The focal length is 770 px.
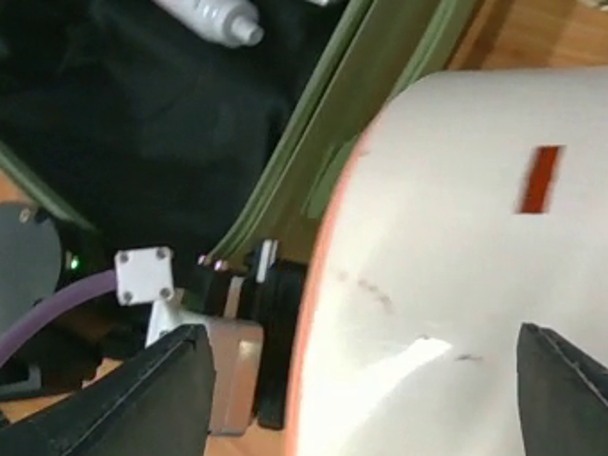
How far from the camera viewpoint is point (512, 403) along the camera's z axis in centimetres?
17.5

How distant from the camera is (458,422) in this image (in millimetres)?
182

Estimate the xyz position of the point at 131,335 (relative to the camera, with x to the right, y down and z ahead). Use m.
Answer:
(-0.075, 0.047, 0.341)

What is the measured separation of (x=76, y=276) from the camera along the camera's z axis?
30.9 centimetres

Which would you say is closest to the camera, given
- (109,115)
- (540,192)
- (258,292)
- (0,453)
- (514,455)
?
(0,453)

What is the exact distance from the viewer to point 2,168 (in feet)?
1.803

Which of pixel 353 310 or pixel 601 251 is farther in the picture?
pixel 353 310

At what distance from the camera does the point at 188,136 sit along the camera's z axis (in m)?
0.568

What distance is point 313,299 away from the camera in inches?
8.61

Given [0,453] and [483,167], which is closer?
[0,453]

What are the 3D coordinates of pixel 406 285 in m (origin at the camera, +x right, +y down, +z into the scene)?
(0.028, 0.015, 0.202)

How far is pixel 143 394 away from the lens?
0.347 ft

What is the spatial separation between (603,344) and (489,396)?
29mm

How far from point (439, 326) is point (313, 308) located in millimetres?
40

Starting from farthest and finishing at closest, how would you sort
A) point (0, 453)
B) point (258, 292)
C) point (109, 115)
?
point (109, 115)
point (258, 292)
point (0, 453)

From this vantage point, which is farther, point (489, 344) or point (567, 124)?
point (567, 124)

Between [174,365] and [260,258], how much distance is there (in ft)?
0.662

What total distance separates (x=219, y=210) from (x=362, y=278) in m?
0.327

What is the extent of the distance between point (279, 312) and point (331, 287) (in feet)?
0.316

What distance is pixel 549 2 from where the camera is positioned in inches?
17.96

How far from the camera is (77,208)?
55.1 cm

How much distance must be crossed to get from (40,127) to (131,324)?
0.359 m

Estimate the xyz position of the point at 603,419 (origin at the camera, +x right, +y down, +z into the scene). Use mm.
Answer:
(37, 24, 91)
